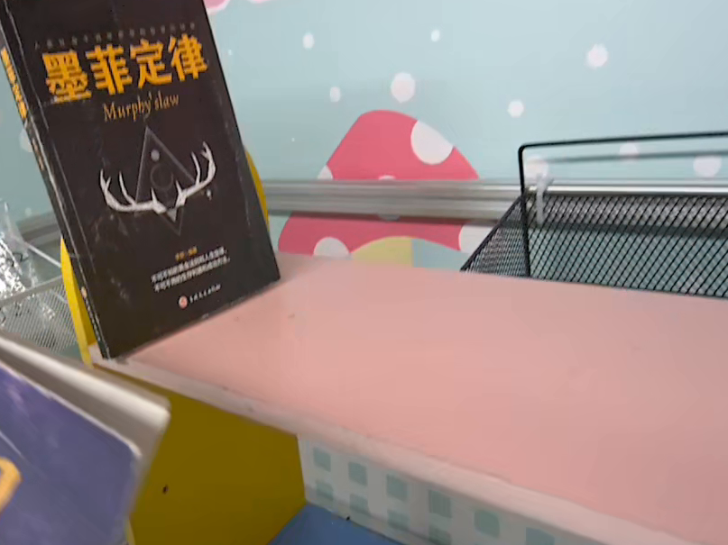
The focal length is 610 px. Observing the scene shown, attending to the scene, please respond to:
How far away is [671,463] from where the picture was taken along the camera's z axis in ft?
0.828

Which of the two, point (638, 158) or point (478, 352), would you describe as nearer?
point (478, 352)

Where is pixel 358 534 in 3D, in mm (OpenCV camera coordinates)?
(-10, 239, 590)

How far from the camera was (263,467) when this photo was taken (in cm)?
56.7

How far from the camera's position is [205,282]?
16.19 inches

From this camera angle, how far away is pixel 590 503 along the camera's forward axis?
0.233m

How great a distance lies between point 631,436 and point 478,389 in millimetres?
67

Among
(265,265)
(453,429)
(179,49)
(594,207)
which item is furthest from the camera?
(594,207)

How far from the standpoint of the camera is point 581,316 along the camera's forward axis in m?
0.374

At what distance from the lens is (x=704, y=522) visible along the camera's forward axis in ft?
0.736

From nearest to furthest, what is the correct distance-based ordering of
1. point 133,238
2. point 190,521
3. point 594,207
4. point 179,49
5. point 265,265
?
1. point 133,238
2. point 179,49
3. point 265,265
4. point 190,521
5. point 594,207

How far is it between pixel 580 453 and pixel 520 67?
41.6cm

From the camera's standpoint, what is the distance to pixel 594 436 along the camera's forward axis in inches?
10.60

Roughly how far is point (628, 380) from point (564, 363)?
29mm

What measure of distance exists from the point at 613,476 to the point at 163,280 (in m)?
0.276

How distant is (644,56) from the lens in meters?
0.541

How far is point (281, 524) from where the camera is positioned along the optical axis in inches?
23.62

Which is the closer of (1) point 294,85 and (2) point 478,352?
(2) point 478,352

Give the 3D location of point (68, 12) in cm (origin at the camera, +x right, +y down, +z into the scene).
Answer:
(-18.3, -15.0, 34.9)

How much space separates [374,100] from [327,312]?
33.4 cm

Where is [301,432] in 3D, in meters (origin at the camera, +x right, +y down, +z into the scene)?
(-0.033, 0.075, 0.297)

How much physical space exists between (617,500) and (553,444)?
0.035 metres
